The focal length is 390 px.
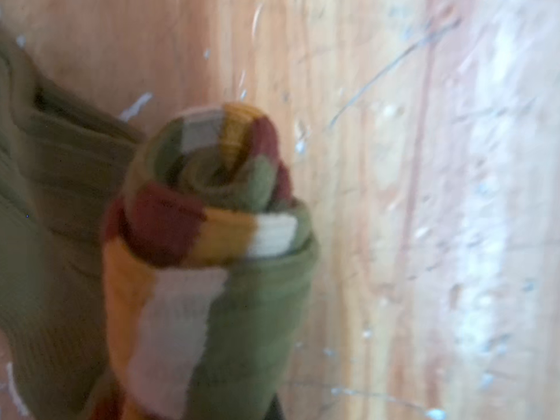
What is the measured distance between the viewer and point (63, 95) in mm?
106

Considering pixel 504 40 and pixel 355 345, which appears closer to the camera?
pixel 504 40

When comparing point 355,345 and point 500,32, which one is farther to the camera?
point 355,345

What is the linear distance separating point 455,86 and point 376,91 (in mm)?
18

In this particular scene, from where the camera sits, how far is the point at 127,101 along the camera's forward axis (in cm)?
10.6

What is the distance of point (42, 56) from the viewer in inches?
4.10

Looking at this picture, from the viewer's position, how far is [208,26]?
99 millimetres

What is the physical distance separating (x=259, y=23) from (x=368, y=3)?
0.087 feet

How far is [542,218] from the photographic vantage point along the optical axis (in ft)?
0.345

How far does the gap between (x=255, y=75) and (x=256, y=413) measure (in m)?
0.072

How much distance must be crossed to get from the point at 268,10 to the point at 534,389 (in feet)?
0.375

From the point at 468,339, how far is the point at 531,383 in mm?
18

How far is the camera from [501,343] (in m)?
0.115

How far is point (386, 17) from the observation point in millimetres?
95

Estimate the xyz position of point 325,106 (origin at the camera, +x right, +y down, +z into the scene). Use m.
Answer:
(0.011, -0.026, 0.102)

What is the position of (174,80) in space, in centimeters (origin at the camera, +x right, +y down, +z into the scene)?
(-3.0, -3.4, 10.3)

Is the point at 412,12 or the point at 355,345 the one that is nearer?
the point at 412,12

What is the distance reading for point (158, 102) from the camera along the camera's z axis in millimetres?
105

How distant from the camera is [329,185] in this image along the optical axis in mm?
108

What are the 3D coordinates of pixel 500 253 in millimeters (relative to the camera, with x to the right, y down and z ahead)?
(53, 9, 108)

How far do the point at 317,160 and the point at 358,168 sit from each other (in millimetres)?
10
